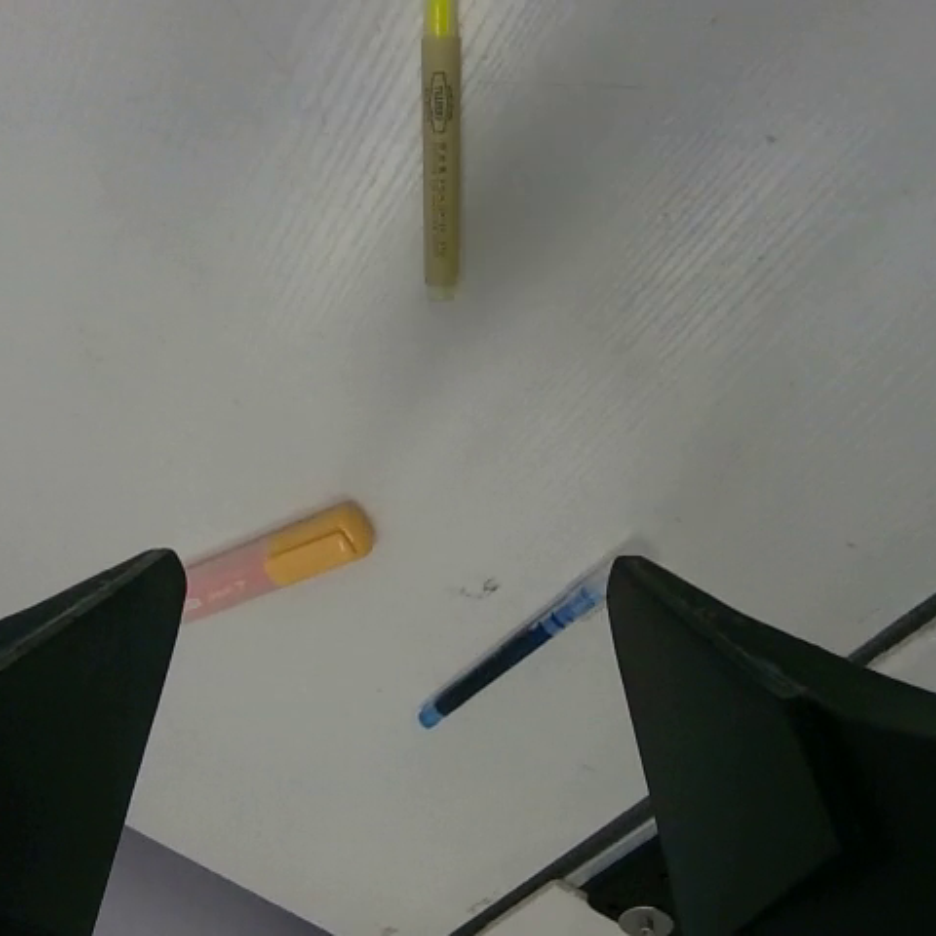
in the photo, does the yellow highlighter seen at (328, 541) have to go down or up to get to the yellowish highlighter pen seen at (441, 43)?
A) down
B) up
B

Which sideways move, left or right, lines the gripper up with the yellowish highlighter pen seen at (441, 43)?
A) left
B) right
B

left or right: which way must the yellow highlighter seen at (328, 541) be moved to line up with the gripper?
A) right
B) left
A

